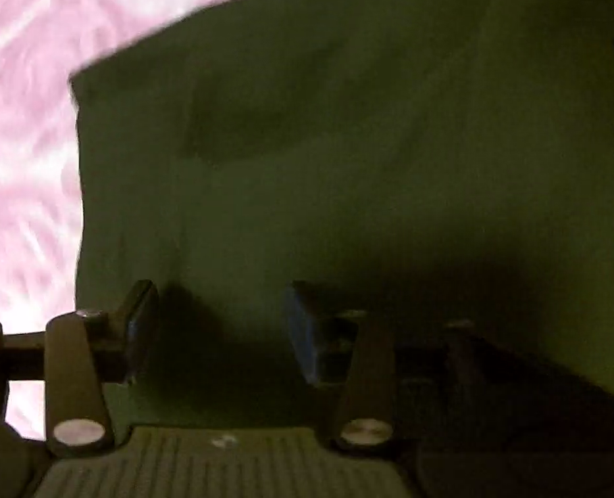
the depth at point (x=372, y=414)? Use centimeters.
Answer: ~6.9 cm.
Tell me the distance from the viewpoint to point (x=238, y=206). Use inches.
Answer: ~7.0 in.
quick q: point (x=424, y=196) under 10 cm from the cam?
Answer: No.
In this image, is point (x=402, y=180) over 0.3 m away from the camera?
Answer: No.
